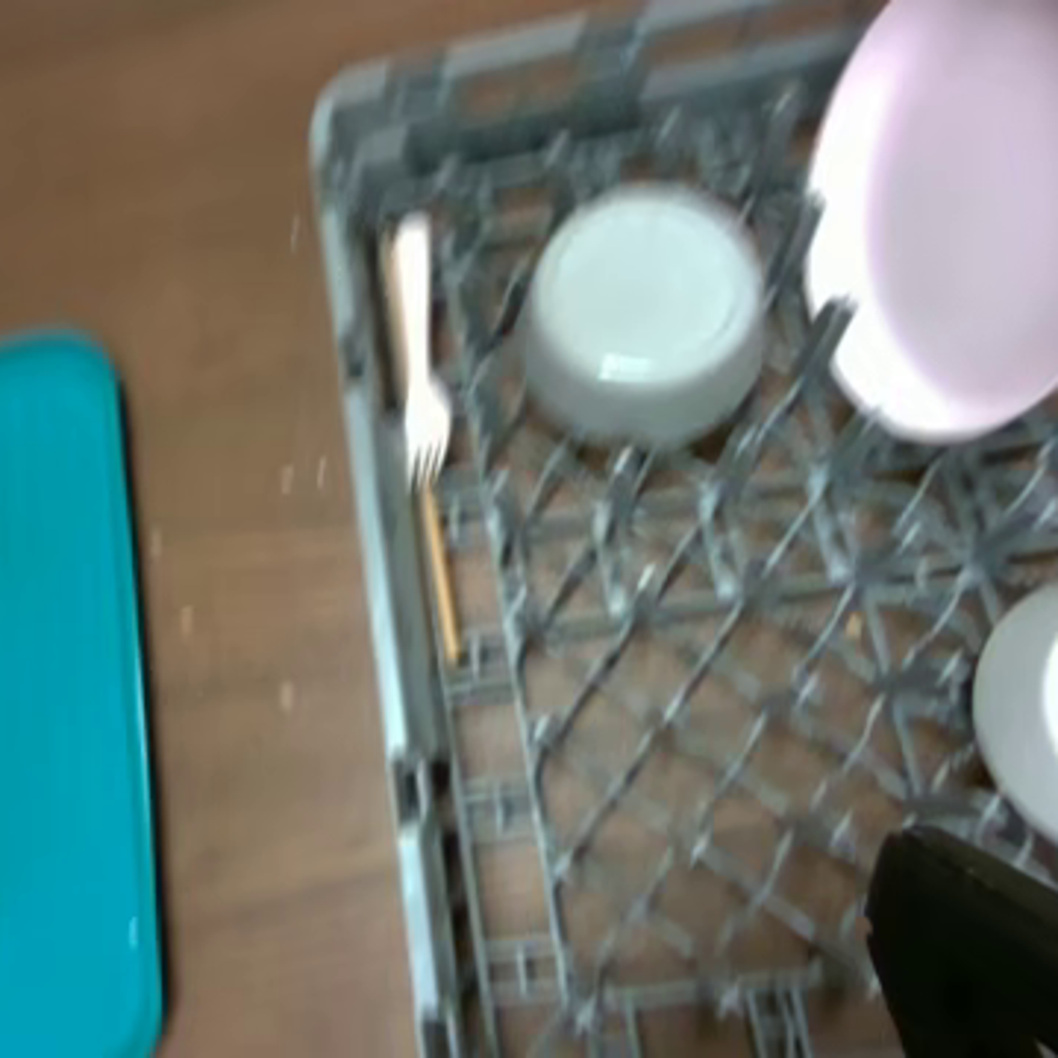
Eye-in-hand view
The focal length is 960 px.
* **the white bowl at [639, 327] physical width:** 10.0 cm
* **measured depth of the white fork at [427, 407]:** 48.2 cm
* **range to the pink plate at [997, 166]:** 36.6 cm
